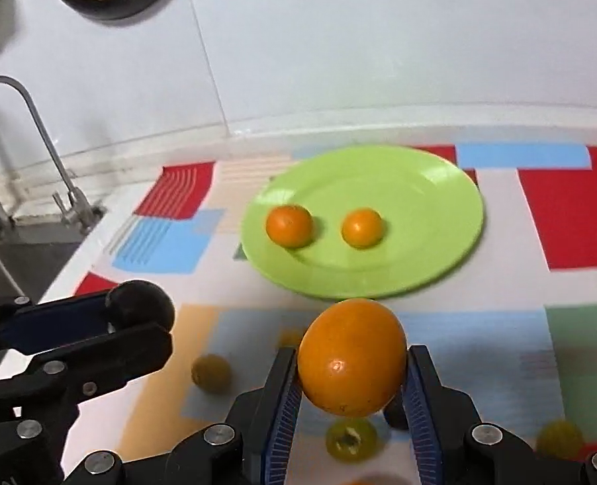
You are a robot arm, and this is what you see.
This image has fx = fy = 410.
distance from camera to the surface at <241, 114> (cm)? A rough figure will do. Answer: Approx. 48 cm.
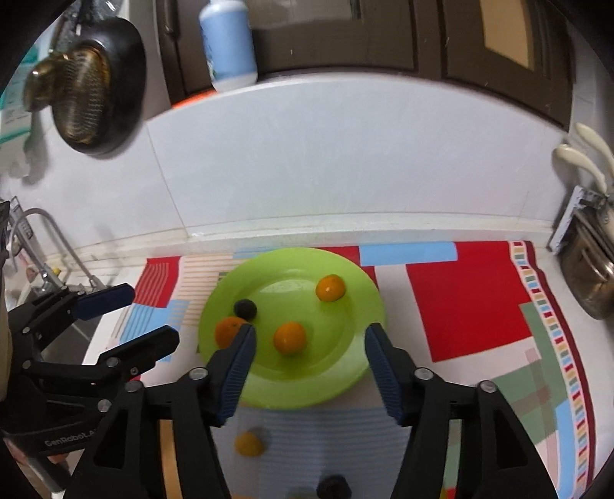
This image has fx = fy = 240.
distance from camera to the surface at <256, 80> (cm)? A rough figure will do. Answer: Approx. 22 cm.
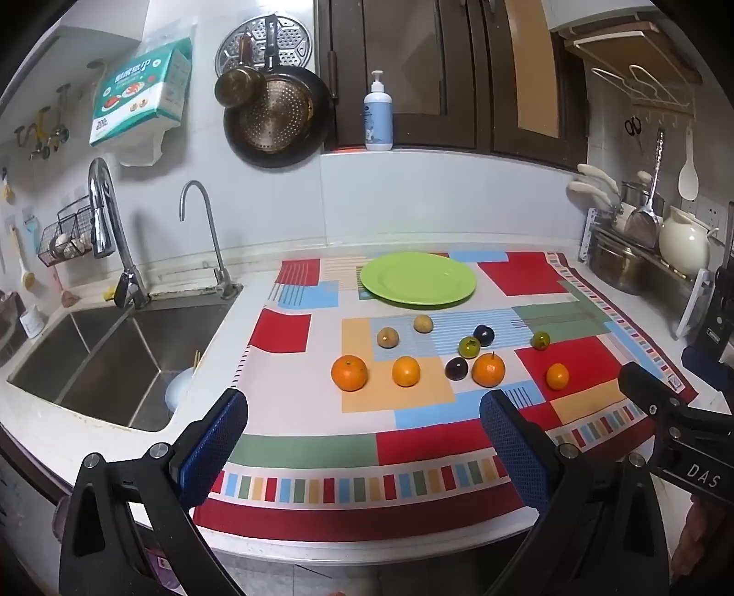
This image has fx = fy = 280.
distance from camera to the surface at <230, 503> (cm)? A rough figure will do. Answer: Approx. 19 cm.
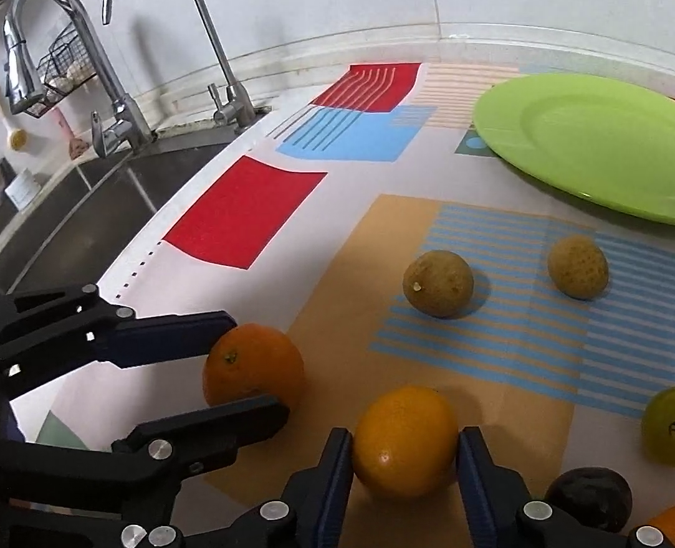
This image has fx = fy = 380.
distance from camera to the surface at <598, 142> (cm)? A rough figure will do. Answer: Approx. 21 cm.
